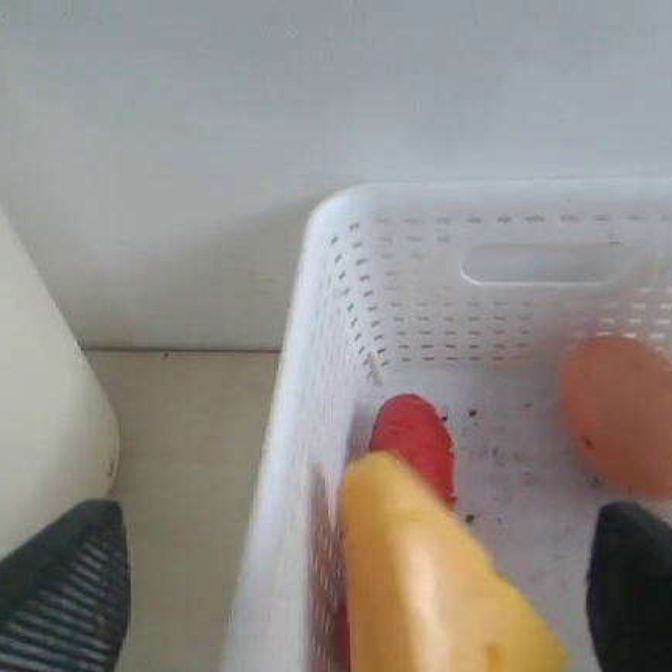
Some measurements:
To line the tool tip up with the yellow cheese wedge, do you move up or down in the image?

down

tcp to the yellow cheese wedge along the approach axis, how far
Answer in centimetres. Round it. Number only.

5

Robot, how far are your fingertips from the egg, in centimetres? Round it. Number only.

15

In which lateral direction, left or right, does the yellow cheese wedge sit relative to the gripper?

right

